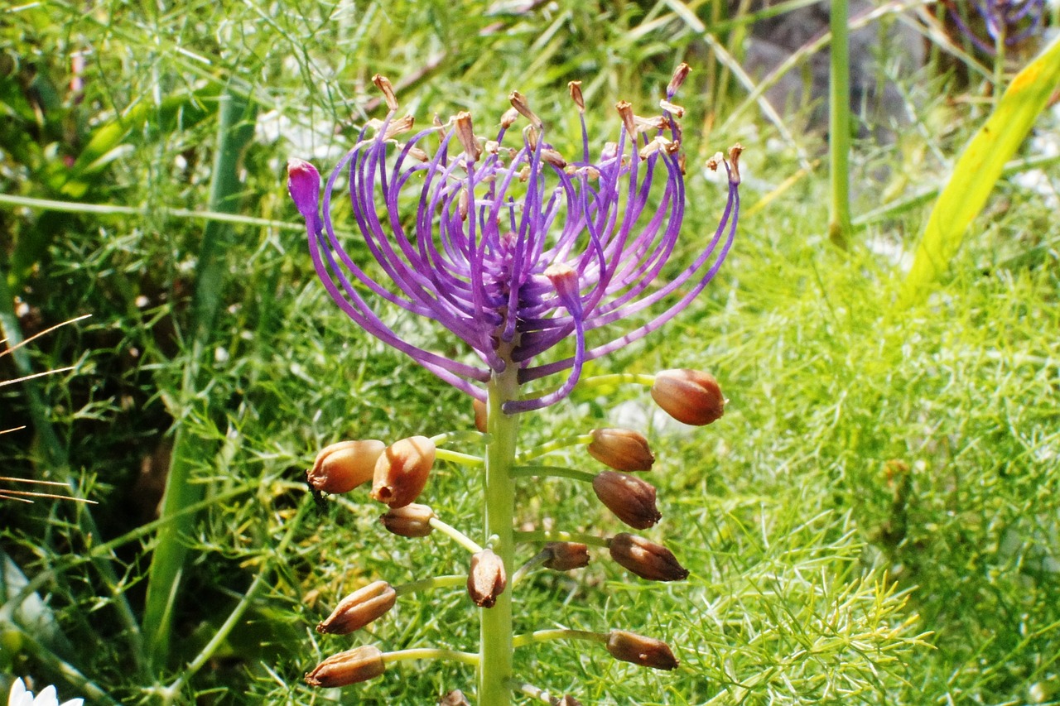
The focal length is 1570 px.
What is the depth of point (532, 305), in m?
0.165
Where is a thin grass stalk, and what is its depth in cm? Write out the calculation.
Position in the image: (190, 383)
Endpoints: (156, 667), (237, 98)
Span in the image = √((237 − 156)² + (667 − 98)²) = 575 px
True span ≈ 8.3 cm
Distance from the camera = focal length × true span / span in the image = 1570 × 8.3 / 575 = 22.7 cm
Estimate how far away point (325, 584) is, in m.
0.219
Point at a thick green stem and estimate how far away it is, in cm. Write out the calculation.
Position in the image: (500, 543)
Endpoints: (494, 705), (510, 365)
Span in the image = √((510 − 494)² + (705 − 365)²) = 340 px
True span ≈ 3.6 cm
Distance from the camera = focal length × true span / span in the image = 1570 × 3.6 / 340 = 16.6 cm
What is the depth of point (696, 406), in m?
0.158
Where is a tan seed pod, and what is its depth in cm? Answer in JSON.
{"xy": [344, 465], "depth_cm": 15.6}
